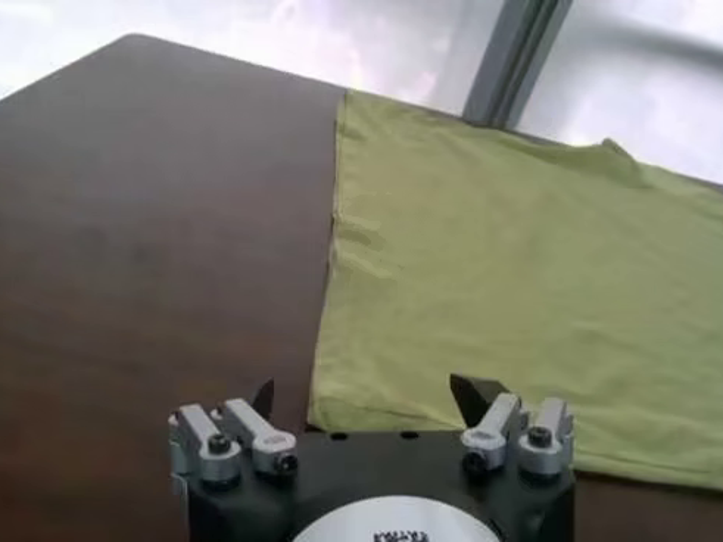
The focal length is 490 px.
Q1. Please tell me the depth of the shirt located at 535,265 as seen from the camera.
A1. Around 442 millimeters.

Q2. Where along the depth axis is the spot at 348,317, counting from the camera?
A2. It's about 339 millimeters away.

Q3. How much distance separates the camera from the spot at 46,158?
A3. 393 millimeters, roughly.

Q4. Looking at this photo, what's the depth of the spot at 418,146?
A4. 569 millimeters or so.

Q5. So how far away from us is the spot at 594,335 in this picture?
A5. Looks like 388 millimeters.

